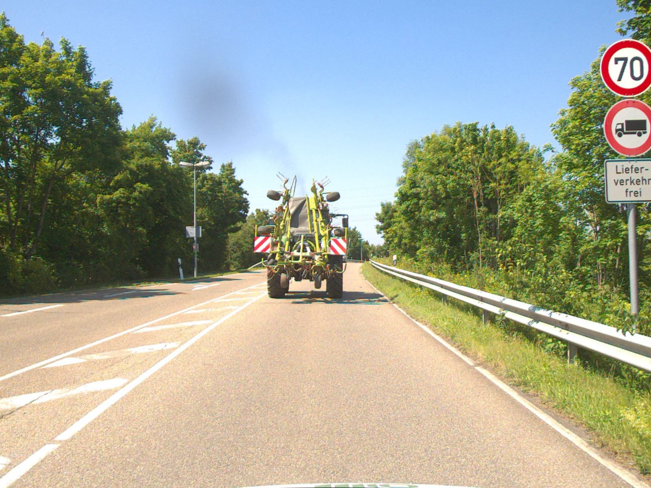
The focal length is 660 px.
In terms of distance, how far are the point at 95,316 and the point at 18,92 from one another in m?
17.2

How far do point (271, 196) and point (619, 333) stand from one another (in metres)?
13.2

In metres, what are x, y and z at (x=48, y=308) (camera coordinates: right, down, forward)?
(-6.97, 1.54, 16.60)

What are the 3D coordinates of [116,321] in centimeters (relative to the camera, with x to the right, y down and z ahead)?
(-432, 152, 1361)

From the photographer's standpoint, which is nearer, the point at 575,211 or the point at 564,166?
the point at 575,211

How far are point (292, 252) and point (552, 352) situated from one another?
1081 cm

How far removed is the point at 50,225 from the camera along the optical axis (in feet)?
110

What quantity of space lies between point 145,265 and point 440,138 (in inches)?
840

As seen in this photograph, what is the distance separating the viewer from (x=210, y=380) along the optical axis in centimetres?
747

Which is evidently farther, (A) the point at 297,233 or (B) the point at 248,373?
(A) the point at 297,233

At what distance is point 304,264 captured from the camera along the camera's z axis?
59.4 ft

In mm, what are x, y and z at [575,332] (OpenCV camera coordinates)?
(2879, 976, 7555)

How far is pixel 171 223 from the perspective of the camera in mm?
46632

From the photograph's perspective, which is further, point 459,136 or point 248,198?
point 248,198

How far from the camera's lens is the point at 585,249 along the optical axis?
2428 centimetres

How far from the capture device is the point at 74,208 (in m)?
33.6

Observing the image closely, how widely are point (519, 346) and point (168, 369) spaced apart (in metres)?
4.83

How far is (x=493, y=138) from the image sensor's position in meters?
36.2

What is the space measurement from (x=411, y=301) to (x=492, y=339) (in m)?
6.85

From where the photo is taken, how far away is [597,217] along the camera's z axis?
22.5 meters

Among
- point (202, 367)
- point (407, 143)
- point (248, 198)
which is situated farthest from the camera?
point (248, 198)

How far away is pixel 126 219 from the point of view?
41.1 m

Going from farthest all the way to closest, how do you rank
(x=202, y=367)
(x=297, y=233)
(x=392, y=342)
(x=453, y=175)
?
(x=453, y=175) > (x=297, y=233) > (x=392, y=342) > (x=202, y=367)
